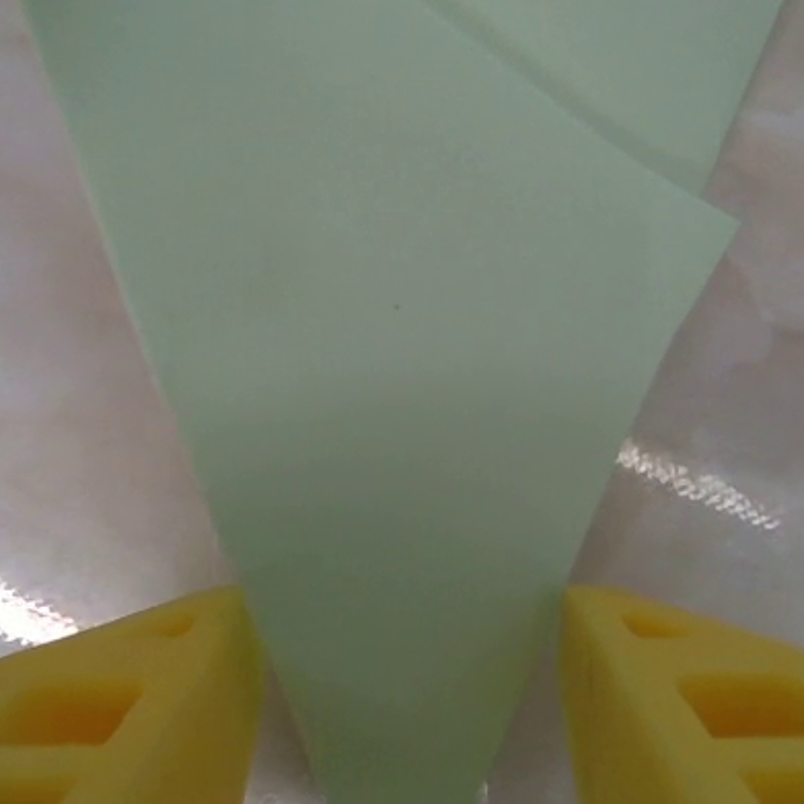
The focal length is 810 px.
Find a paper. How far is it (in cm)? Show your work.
Position in the image: (410, 290)
Endpoints: (155, 365), (647, 170)
Size in pixels = √((647 - 155)² + (365 - 170)²) = 529 px
Actual size ≈ 7.1 cm
Distance from the camera = focal length · actual size / size in pixels = 810 · 7.1 / 529 = 10.9 cm
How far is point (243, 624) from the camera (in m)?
0.086
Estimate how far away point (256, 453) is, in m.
0.107
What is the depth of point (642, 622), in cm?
8.0
